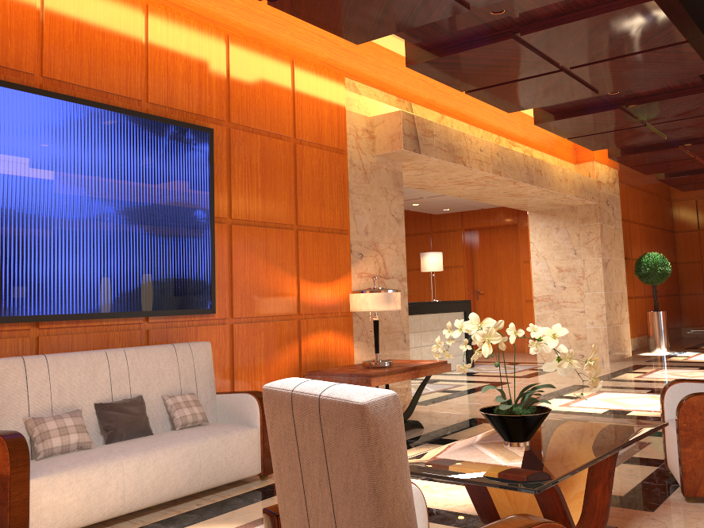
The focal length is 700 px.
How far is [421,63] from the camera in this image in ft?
20.3

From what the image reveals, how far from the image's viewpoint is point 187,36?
5.46 metres

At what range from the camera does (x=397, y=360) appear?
681 cm

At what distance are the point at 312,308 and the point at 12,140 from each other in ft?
9.78

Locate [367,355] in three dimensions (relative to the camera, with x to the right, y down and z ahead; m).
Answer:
(0.16, 0.92, 7.15)

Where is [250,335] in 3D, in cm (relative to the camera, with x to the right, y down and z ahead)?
(-83, 58, 582)

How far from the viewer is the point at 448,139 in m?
8.02

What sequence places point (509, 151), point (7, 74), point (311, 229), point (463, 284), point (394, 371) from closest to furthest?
1. point (7, 74)
2. point (394, 371)
3. point (311, 229)
4. point (509, 151)
5. point (463, 284)

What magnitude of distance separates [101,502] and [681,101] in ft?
23.0

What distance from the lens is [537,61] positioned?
6222mm

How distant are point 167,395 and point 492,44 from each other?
3.75 m

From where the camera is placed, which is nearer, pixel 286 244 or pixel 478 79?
pixel 286 244

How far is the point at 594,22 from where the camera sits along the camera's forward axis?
5349 mm

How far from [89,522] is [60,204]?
1.92 m

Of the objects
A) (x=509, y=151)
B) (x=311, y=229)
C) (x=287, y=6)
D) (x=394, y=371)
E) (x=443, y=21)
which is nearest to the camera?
(x=287, y=6)

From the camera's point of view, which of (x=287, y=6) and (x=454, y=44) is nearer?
(x=287, y=6)

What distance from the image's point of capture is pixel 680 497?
405 cm

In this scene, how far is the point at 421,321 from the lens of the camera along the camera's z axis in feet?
36.0

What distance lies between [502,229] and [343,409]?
541 inches

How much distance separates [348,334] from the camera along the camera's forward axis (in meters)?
6.84

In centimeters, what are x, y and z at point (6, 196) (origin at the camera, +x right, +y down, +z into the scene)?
(-206, -40, 424)

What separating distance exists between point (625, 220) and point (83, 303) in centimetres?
1241

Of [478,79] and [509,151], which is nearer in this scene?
[478,79]
